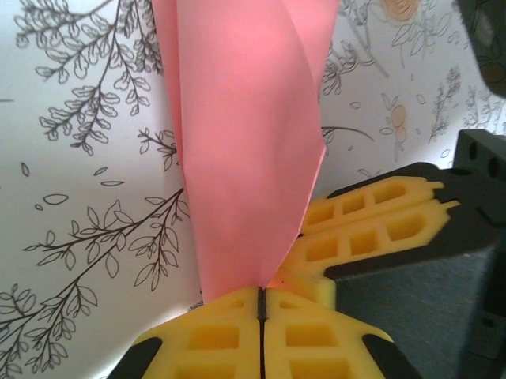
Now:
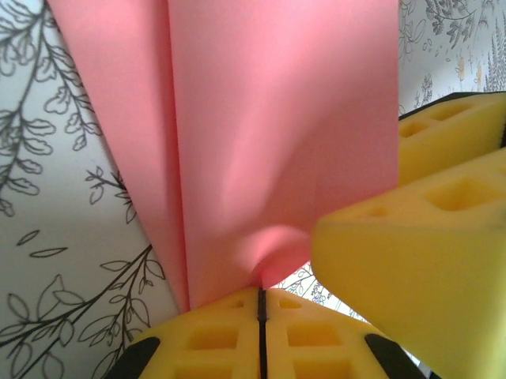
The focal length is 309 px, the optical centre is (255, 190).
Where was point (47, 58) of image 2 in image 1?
[116, 53]
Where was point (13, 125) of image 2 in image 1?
[95, 96]
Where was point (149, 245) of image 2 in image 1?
[181, 188]
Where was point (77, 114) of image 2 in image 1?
[133, 90]
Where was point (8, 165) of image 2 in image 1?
[91, 122]
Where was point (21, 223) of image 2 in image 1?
[97, 160]
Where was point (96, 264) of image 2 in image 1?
[142, 197]
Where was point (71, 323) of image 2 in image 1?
[124, 235]
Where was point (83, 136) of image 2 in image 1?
[137, 105]
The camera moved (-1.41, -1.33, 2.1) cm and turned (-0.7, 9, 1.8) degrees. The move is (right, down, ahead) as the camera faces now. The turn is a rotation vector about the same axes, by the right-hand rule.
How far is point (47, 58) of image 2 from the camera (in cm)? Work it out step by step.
Same point in image 1: (116, 53)
Lens distortion: small
With the camera's turn undone = (116, 53) rotated by (0.7, -9, -1.8) degrees = (47, 41)
Parallax in y = 41 - 58 = -17 px
Pixels from centre = 41 - 190 = -149 px
Depth = (focal length * move down - pixels from centre * move ahead) / parallax = (309 * (-1.33) - (-149) * 2.1) / (-17) = (-410.97 - (-312.9)) / (-17) = -98.07 / (-17) = 5.8 cm
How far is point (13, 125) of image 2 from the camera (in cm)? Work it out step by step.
Same point in image 1: (95, 96)
Lens distortion: small
With the camera's turn undone = (95, 96) rotated by (0.7, -9, -1.8) degrees = (23, 88)
Parallax in y = 88 - 125 = -37 px
Pixels from centre = 88 - 190 = -102 px
Depth = (focal length * move down - pixels from centre * move ahead) / parallax = (309 * (-1.33) - (-102) * 2.1) / (-37) = (-410.97 - (-214.2)) / (-37) = -196.77 / (-37) = 5.3 cm
